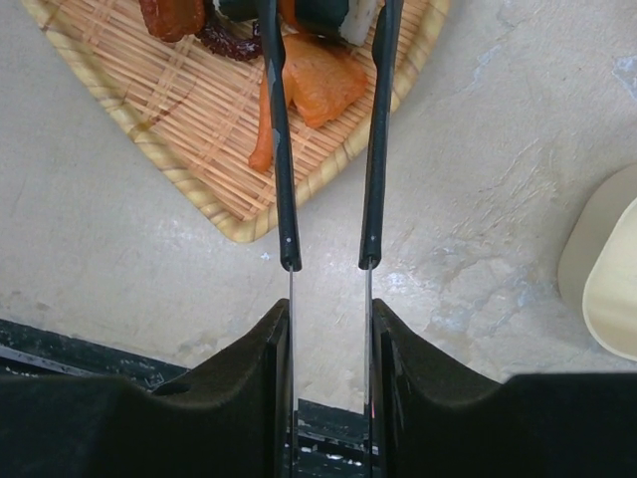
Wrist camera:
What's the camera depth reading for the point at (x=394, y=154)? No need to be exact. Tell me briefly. 24cm from the camera.
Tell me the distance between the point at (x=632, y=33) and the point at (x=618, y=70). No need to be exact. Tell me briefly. Around 2cm, point to point.
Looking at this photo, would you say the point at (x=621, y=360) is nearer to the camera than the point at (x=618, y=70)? no
